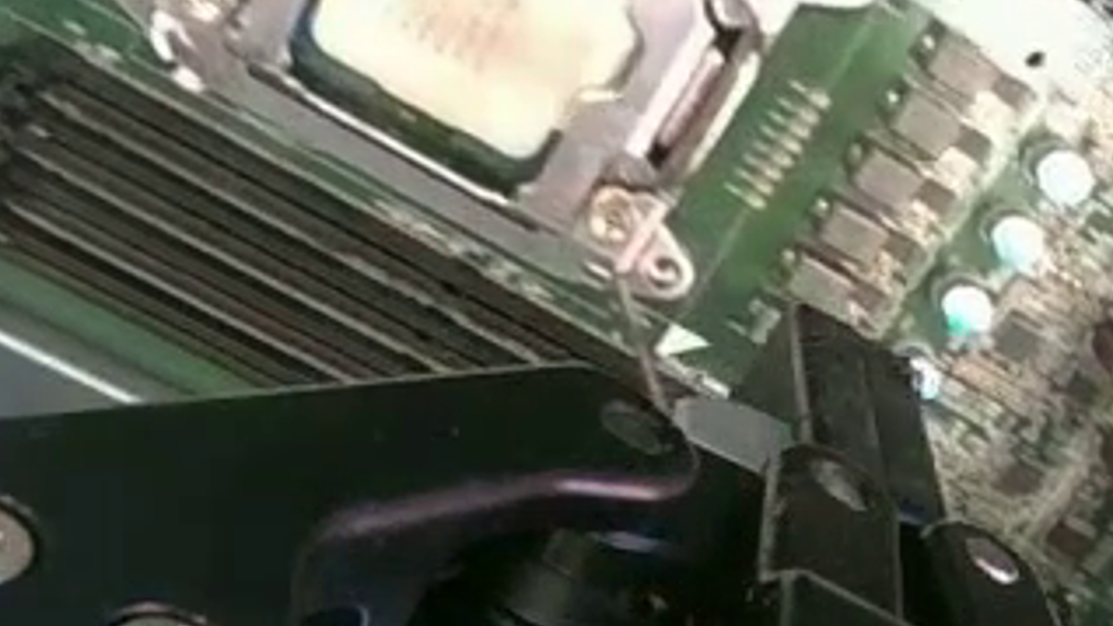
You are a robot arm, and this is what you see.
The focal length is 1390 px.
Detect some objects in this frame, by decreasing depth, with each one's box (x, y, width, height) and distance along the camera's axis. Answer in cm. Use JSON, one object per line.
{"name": "cylindrical capacitor", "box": [938, 280, 60, 63], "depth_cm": 23.1}
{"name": "cylindrical capacitor", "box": [987, 213, 63, 63], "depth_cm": 22.6}
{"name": "cylindrical capacitor", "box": [1032, 147, 67, 63], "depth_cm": 22.1}

